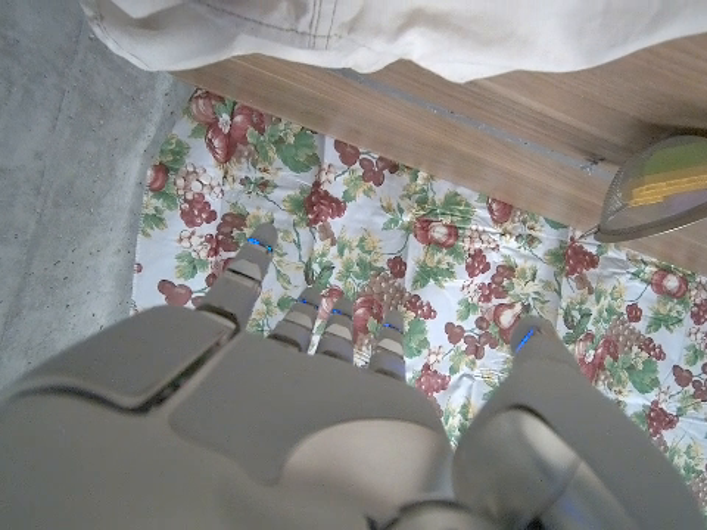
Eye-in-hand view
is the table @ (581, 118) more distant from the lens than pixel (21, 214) no
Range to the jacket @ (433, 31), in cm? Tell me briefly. The range from the camera to the jacket @ (433, 31) is 16.4 centimeters.
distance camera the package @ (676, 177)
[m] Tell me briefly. Seen from the camera, the package @ (676, 177) lies at a depth of 0.274 meters.
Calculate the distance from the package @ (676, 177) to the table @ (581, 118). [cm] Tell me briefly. Straight-line distance, the package @ (676, 177) to the table @ (581, 118): 9.9 centimeters.
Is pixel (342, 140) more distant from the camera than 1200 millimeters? no
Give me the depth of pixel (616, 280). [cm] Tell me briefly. Pixel (616, 280) appears at a camera distance of 68.0 centimeters.
